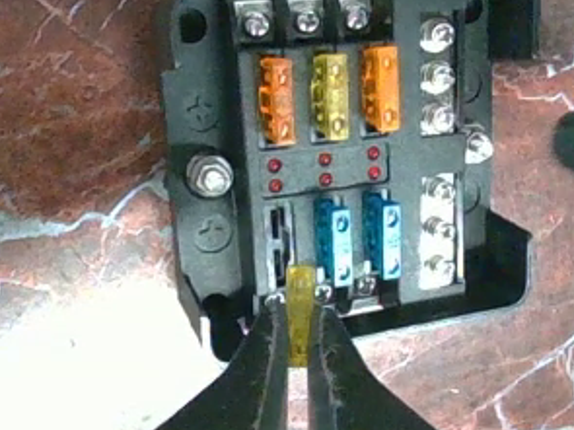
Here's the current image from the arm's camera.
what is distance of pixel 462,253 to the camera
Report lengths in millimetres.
196 millimetres

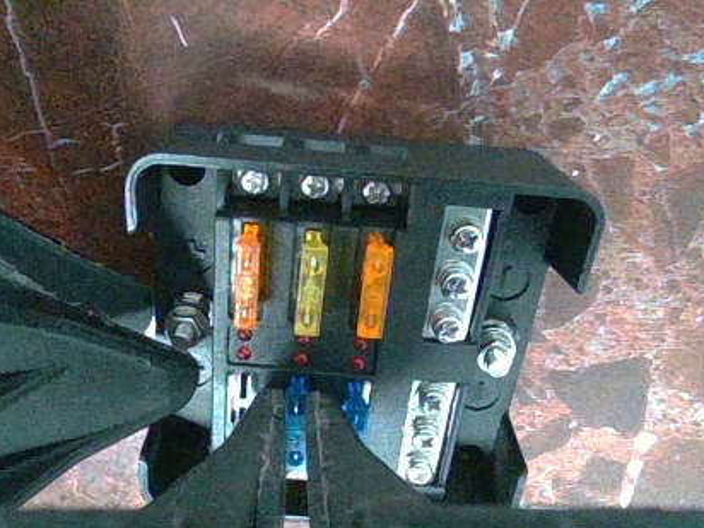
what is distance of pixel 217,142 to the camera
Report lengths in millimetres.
129 millimetres

